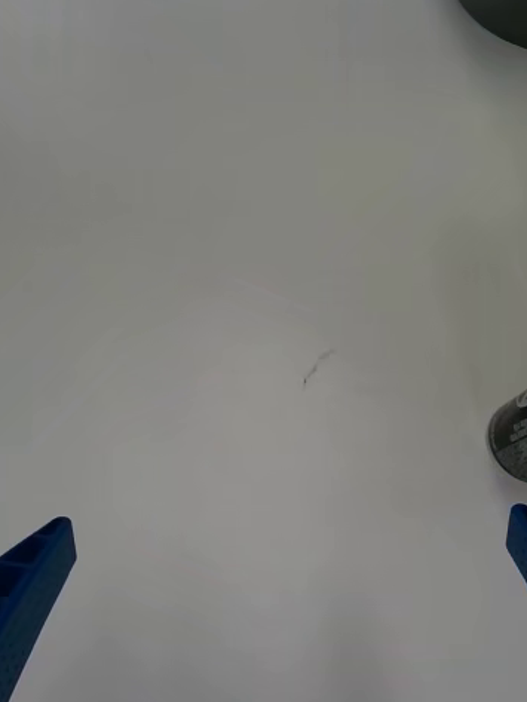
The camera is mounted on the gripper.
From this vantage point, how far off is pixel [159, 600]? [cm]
roughly 28.5 centimeters
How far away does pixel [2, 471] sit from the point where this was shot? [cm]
roughly 29.6 centimeters
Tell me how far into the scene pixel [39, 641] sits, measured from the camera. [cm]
roughly 27.1 centimeters
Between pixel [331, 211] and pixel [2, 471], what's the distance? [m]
roughly 0.252 meters
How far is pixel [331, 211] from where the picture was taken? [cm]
roughly 39.0 centimeters
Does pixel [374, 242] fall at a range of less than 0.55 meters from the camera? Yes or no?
yes
